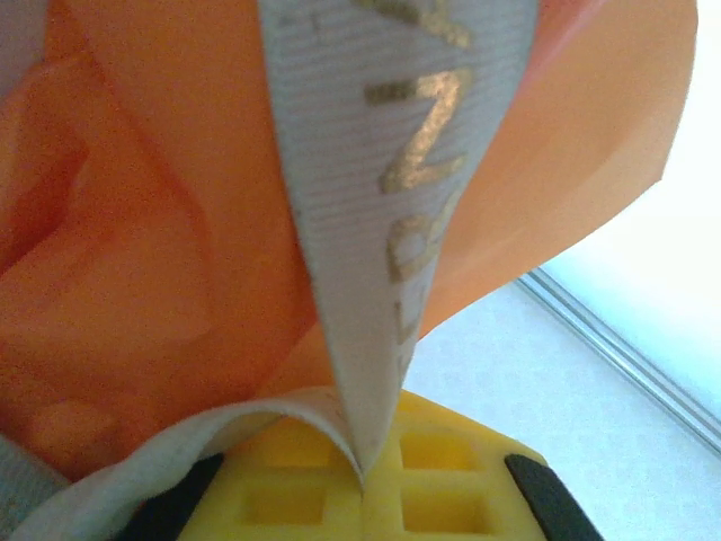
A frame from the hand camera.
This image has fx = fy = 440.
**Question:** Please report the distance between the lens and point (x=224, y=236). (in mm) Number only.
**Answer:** 62

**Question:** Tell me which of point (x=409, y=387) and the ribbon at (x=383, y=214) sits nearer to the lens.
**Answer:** ribbon at (x=383, y=214)

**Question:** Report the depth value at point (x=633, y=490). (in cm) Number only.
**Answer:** 67.6

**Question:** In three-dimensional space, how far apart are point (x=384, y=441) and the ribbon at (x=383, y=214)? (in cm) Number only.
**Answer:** 3.4

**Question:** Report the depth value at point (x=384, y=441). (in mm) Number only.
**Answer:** 65

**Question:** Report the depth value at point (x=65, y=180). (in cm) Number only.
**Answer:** 6.2

